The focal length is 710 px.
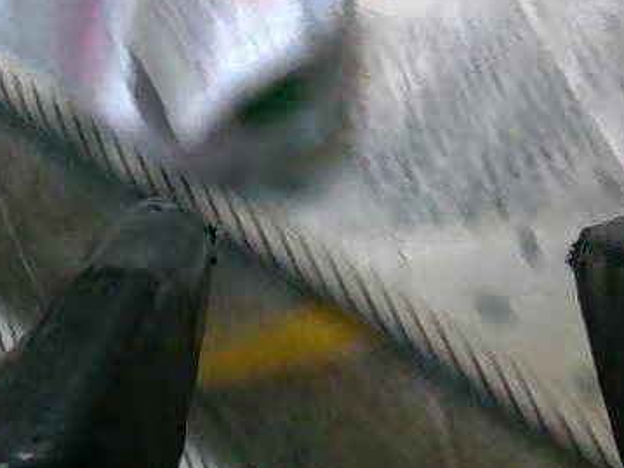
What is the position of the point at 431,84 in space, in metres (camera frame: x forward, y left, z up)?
(0.202, -0.035, 0.043)

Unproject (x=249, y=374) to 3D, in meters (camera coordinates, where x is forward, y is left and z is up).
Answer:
(0.169, 0.015, -0.033)

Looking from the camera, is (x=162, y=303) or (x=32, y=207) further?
(x=32, y=207)

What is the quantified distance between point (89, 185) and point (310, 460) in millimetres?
86

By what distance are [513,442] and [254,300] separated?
0.211ft

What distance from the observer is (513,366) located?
0.150m

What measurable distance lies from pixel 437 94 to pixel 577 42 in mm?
61

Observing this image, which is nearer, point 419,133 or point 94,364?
point 94,364

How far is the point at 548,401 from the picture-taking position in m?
0.147

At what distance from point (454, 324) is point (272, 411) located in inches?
1.93

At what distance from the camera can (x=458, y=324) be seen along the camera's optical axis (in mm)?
155

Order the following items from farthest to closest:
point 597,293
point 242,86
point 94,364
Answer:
point 242,86, point 597,293, point 94,364

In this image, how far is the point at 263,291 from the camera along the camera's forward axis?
16.3 cm

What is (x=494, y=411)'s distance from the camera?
0.148m

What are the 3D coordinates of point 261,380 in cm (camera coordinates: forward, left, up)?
(16.8, 1.2, -3.4)

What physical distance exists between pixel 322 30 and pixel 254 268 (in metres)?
0.056

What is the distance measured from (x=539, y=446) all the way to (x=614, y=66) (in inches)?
5.17

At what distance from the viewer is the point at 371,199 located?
0.567 feet

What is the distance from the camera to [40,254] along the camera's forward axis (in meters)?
0.190

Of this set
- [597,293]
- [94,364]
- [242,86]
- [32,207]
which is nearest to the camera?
[94,364]

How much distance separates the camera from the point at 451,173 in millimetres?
182

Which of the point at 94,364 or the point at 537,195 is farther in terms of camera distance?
the point at 537,195

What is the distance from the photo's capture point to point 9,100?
0.181 metres
